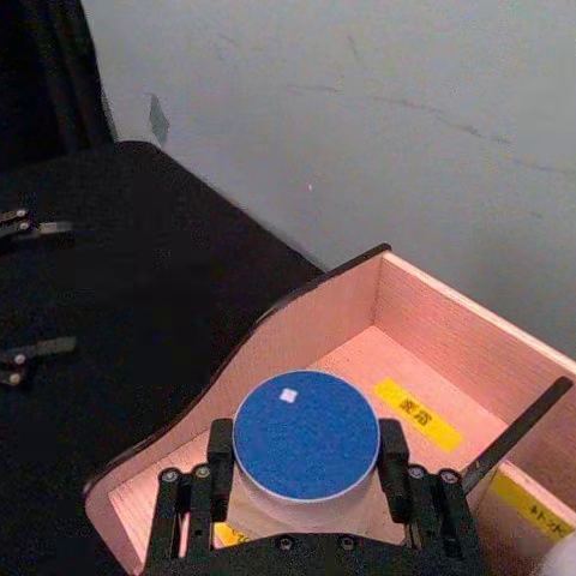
Give me the width of the watermelon frost, please. (Unit: millimeters) No need to be exact.

45

